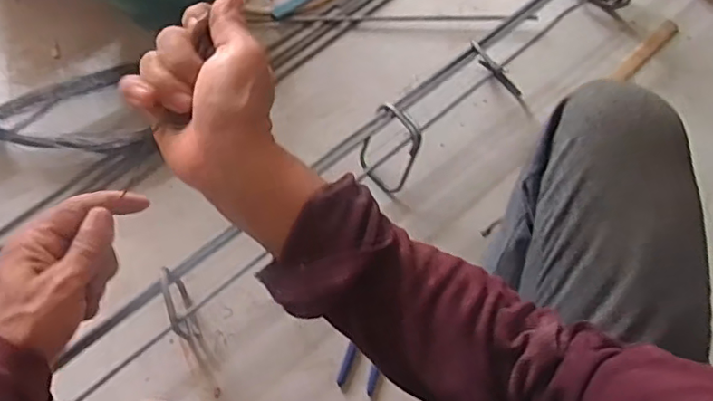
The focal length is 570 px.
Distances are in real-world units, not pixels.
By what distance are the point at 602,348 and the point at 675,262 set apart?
0.552 feet

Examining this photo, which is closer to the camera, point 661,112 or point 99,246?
point 99,246

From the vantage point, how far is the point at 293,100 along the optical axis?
3.102 ft

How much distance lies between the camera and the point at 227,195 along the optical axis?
352 mm

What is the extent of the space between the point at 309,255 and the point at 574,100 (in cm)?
29.5

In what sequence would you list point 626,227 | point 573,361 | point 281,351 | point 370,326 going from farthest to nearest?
1. point 281,351
2. point 626,227
3. point 370,326
4. point 573,361

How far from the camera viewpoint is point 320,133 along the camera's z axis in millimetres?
929

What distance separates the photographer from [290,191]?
0.35m

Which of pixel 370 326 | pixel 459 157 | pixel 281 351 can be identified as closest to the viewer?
pixel 370 326

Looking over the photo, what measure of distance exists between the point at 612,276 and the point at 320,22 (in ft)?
2.28

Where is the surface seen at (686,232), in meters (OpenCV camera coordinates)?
(0.269, 0.026, 0.472)

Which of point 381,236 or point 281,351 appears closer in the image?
point 381,236

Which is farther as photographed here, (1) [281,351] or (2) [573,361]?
(1) [281,351]

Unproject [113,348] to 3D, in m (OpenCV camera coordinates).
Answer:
(-0.335, 0.205, 0.783)

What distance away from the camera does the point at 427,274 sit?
0.35 meters

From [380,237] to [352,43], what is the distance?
0.70 metres

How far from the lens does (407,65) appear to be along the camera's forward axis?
3.194 ft

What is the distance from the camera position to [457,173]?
2.933 ft

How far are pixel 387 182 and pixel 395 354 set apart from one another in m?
0.53

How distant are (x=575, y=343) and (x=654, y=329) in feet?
0.53

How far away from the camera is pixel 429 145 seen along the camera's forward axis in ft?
3.01

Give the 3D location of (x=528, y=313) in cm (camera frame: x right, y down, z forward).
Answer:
(10.7, 7.0, 35.6)

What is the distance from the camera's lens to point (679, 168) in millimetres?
483
